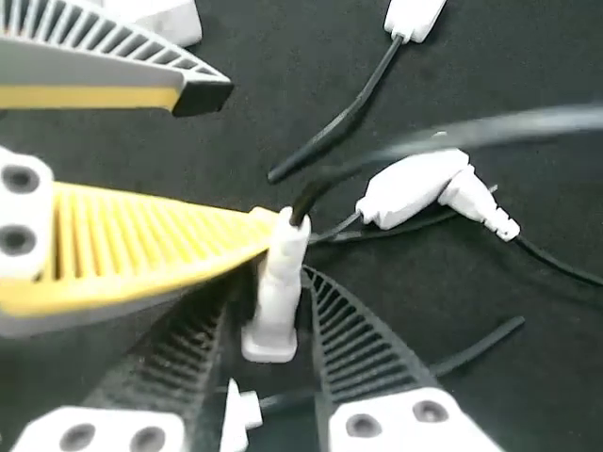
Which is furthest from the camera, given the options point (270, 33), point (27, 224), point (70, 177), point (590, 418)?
point (270, 33)

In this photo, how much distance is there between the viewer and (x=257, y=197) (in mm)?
219

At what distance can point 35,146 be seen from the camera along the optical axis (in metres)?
0.230

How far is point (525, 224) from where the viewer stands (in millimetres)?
216

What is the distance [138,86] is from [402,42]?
202 mm

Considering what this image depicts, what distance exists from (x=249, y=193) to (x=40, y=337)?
4.51 inches

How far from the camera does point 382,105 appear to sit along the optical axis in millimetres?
243

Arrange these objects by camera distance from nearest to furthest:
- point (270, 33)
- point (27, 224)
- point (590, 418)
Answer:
point (27, 224)
point (590, 418)
point (270, 33)

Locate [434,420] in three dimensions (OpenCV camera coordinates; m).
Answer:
(0.025, 0.036, 0.078)

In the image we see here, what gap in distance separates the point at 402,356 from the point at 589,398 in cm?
14.7

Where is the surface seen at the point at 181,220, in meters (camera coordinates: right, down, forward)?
(-0.021, 0.000, 0.079)

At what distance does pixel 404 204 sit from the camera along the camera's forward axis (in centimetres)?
19.6

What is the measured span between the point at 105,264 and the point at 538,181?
22.4 cm

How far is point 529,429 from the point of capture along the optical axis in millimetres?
179

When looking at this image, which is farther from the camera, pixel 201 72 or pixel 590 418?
pixel 590 418

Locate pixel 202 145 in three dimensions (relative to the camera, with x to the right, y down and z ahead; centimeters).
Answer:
(-5.1, -4.0, 23.1)

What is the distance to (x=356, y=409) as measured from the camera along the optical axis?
78mm

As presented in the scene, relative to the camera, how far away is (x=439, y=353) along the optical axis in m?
0.191

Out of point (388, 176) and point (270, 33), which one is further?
point (270, 33)

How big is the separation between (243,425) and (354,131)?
155 mm

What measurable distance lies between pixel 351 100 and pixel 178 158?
102mm

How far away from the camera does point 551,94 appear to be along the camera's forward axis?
0.812 ft

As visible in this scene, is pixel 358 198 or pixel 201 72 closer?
pixel 201 72
